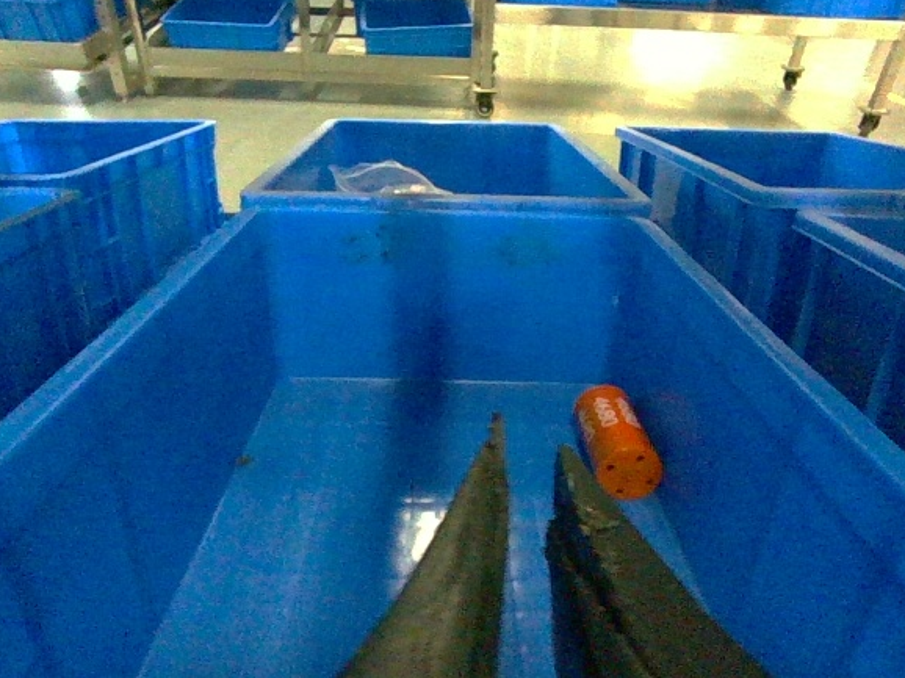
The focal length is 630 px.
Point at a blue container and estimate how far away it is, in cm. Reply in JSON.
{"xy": [545, 160], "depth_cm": 91.8}
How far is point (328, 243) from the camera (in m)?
0.509
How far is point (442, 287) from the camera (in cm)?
52.6
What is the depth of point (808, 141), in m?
0.921
